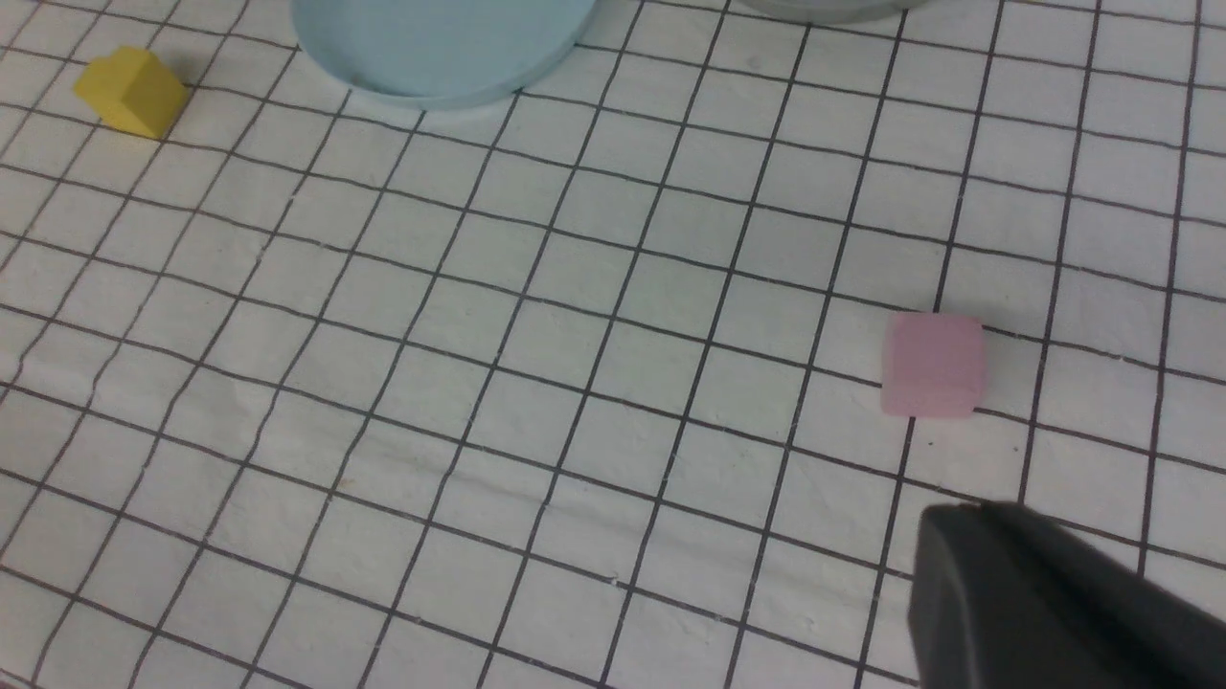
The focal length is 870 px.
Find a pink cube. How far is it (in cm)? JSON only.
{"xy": [933, 365], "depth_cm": 35.5}
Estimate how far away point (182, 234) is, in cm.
47.8
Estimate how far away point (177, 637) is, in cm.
38.4
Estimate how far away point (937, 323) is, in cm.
36.1
